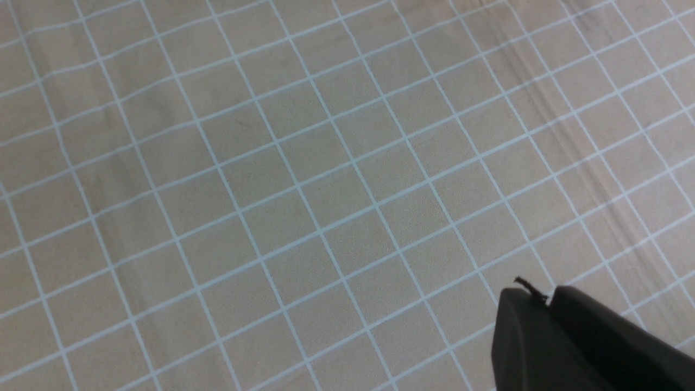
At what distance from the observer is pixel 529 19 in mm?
451

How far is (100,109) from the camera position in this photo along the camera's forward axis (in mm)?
378

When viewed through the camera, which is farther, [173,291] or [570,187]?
[570,187]

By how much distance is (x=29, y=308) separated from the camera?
0.333 m

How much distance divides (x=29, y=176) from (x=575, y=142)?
1.414 feet

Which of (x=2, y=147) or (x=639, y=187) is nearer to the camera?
(x=2, y=147)

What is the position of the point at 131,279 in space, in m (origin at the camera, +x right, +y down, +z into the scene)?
(-0.155, 0.055, 0.346)

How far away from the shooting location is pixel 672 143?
432 millimetres

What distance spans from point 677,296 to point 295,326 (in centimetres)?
30.4

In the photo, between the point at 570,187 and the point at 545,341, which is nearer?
the point at 545,341

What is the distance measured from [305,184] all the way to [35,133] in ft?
0.667

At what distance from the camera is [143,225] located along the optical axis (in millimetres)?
357

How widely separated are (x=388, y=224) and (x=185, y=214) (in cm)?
15.2

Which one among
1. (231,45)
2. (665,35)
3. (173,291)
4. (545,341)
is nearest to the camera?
(545,341)

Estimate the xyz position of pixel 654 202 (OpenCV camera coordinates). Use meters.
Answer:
(0.254, 0.001, 0.413)

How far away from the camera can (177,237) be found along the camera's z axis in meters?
0.358

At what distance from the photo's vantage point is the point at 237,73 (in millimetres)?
400

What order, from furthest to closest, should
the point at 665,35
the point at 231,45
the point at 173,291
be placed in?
1. the point at 665,35
2. the point at 231,45
3. the point at 173,291

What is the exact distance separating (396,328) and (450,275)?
0.059 metres

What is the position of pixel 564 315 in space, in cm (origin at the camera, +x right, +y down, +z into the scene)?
(4.4, 2.4, 10.2)

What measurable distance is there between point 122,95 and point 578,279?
38.4cm

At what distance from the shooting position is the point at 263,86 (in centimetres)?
39.9

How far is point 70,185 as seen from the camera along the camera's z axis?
359mm
